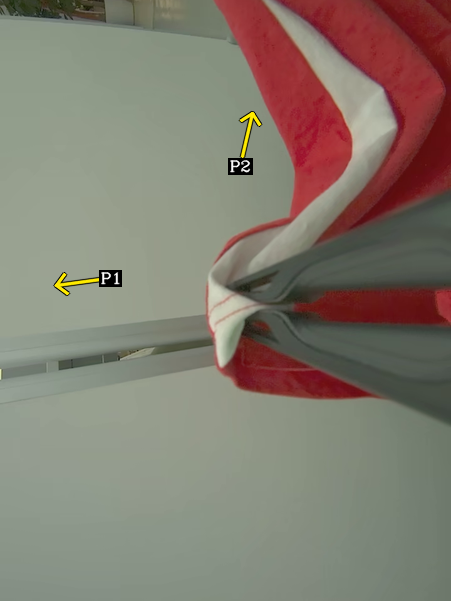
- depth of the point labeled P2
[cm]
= 72.8
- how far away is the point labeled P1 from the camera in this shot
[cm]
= 43.4
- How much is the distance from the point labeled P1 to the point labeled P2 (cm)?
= 59.5
